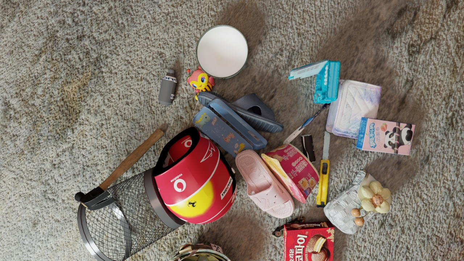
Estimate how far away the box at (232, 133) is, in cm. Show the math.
Edge pixels: (209, 102), (261, 148)
True size ≈ 20.2 cm
Size in pixels = sqrt((261 - 209)^2 + (148 - 102)^2) = 69 px
Focal length ≈ 330 px
Depth = focal length * true size / size in pixels = 330 * 20.2 / 69 = 96.6 cm
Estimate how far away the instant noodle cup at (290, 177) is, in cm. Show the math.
Edge pixels: (262, 153), (305, 203)
True size ≈ 18.2 cm
Size in pixels = sqrt((305 - 262)^2 + (203 - 153)^2) = 66 px
Depth = focal length * true size / size in pixels = 330 * 18.2 / 66 = 91.0 cm
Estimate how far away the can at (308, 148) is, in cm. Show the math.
Edge pixels: (306, 134), (310, 162)
True size ≈ 8.0 cm
Size in pixels = sqrt((310 - 306)^2 + (162 - 134)^2) = 28 px
Depth = focal length * true size / size in pixels = 330 * 8.0 / 28 = 94.3 cm
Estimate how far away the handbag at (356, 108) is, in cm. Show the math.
Edge pixels: (359, 81), (347, 137)
True size ≈ 16.1 cm
Size in pixels = sqrt((359 - 347)^2 + (137 - 81)^2) = 57 px
Depth = focal length * true size / size in pixels = 330 * 16.1 / 57 = 93.2 cm
